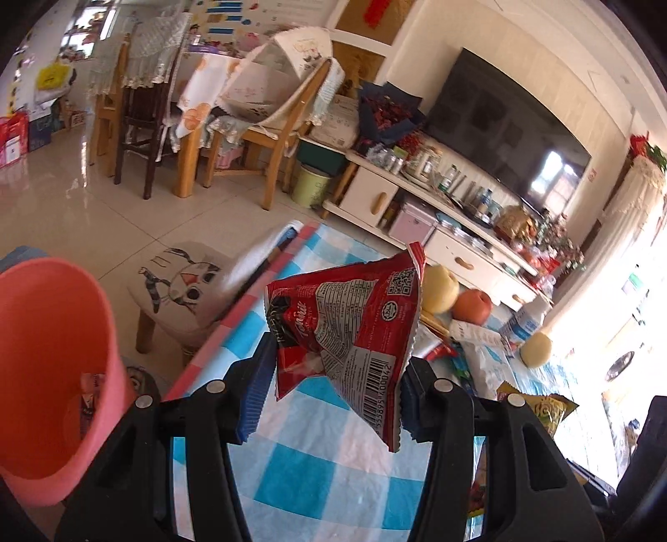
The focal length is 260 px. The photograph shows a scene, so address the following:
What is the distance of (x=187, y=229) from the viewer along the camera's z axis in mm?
1016

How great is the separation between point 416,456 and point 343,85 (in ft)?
5.966

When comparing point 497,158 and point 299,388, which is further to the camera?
point 497,158

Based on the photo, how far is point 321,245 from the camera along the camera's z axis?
436mm

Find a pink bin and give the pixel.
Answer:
(46, 375)

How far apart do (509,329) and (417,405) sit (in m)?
0.454

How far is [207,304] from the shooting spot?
0.963ft

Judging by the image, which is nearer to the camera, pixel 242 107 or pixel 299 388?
pixel 299 388

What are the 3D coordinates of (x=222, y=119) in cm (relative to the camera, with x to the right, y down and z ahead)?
(-56.7, -81.2, 109.8)

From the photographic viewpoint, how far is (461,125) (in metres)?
1.247

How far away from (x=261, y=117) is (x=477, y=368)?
1.394m

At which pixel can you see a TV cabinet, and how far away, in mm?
(417,200), 1421 mm

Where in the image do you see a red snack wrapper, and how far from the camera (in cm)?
(350, 325), 10.1 cm

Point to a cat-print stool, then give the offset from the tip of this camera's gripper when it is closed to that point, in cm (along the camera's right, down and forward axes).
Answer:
(179, 288), offset (-31.4, -0.1, 34.0)

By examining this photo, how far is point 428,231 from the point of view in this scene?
4.494 feet

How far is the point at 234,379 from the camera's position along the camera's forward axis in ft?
0.263

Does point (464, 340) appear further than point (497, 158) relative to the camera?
No

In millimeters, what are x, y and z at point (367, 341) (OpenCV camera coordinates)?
(14, 26, 94)

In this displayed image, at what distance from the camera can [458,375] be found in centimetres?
28.9

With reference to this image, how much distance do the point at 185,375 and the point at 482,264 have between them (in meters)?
1.629

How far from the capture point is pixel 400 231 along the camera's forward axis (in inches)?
55.80
